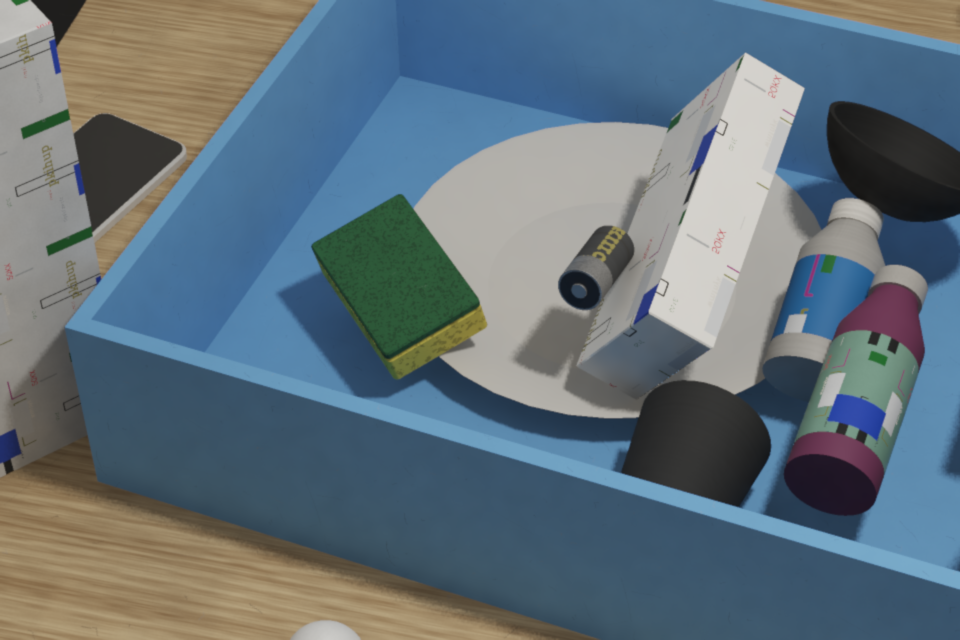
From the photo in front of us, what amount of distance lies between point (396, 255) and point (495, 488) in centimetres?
21.6

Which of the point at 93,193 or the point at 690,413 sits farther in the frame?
the point at 93,193

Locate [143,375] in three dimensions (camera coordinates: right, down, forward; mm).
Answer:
(-174, 29, 1137)

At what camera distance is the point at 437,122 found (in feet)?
4.705

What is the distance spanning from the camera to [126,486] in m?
1.212

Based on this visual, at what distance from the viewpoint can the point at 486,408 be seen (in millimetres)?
1249

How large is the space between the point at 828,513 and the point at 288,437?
28.1cm

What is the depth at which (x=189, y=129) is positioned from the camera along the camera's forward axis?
1439 mm

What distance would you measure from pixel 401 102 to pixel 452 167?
7.5 centimetres

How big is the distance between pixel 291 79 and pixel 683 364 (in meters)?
0.304

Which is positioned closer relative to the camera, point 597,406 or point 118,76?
point 597,406

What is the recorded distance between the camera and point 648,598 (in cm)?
109.5

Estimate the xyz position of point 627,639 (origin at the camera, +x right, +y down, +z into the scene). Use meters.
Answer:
(0.076, 0.164, 1.124)

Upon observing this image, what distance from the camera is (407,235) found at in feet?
4.139

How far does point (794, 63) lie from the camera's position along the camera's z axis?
1.335m

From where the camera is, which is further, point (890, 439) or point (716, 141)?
point (716, 141)

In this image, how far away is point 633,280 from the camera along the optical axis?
3.946 feet
